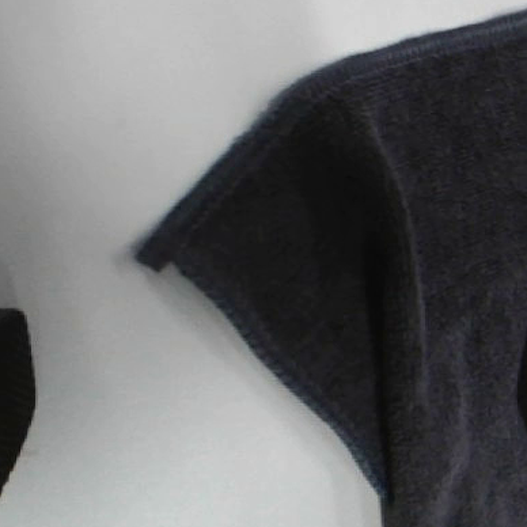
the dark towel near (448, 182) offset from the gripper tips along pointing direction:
0.07 m
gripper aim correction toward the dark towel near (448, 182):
right by 0.05 m and up by 0.01 m
